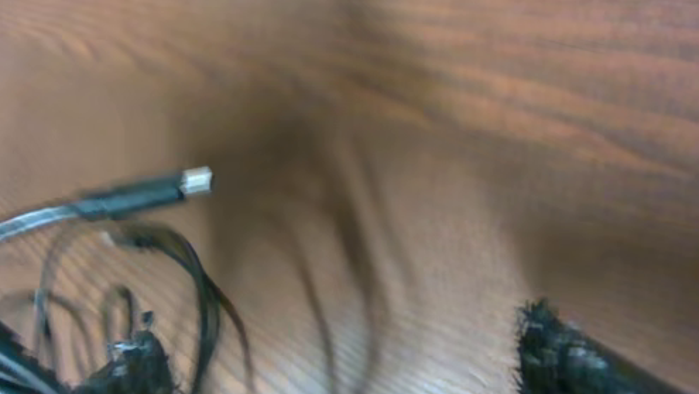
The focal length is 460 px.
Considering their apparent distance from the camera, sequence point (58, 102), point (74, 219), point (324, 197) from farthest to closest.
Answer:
point (58, 102) > point (74, 219) > point (324, 197)

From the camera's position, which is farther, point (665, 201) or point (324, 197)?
point (324, 197)

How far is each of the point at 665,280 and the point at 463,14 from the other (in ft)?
0.51

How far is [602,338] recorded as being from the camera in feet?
0.57

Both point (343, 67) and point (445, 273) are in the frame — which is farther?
point (343, 67)

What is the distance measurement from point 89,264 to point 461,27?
29.2cm

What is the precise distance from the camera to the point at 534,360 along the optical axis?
0.09 metres

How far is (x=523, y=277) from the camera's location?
0.635ft

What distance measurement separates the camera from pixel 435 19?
0.25 meters

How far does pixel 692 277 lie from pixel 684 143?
52mm

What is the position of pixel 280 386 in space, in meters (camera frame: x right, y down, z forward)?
(-0.035, 0.095, 0.227)

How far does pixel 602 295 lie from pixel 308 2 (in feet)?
0.79

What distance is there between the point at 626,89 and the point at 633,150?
1.10 inches

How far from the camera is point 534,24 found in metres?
0.23

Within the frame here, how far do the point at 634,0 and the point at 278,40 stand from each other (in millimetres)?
198

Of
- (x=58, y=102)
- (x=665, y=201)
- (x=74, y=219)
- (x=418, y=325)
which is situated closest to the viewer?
(x=665, y=201)

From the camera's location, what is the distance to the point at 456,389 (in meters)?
0.19

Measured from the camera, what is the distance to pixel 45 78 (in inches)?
17.12

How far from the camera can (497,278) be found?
19.8 cm

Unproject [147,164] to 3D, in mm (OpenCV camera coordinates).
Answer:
(-146, -23, 324)

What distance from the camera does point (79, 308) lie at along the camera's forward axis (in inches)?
12.29

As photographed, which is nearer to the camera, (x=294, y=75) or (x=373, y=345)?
(x=373, y=345)

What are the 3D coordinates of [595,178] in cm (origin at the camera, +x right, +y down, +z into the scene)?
(10.1, -0.8, 19.3)
